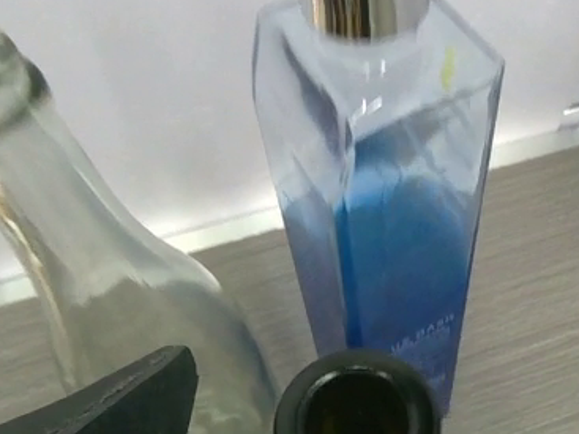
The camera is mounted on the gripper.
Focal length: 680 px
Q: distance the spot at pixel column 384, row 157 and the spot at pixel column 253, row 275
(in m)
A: 0.309 meters.
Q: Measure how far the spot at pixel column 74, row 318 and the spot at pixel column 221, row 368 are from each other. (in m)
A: 0.067 meters.
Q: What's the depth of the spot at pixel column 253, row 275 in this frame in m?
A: 0.488 meters.
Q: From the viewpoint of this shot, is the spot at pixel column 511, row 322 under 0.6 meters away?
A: Yes.
